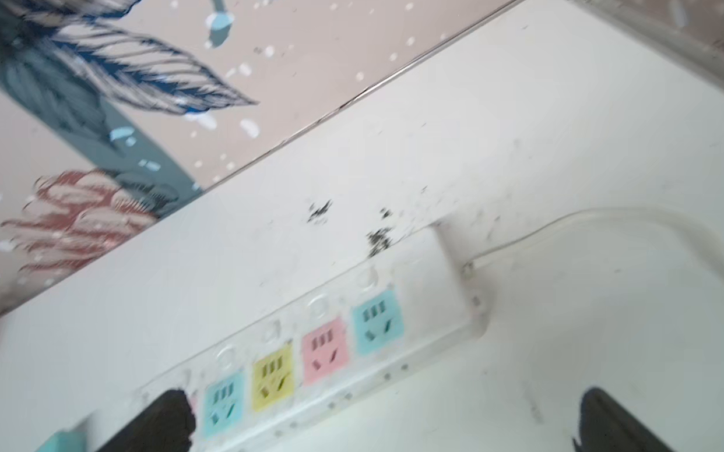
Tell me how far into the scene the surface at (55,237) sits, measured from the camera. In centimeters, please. Close to 60.1 cm.
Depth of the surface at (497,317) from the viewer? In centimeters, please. About 26.5 cm.
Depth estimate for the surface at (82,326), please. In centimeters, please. I'd estimate 50.3 cm.
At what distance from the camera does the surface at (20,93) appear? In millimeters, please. Roughly 464 mm.
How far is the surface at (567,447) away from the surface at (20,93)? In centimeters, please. Somewhere around 61.7 cm.
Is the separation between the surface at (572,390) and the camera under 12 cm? no
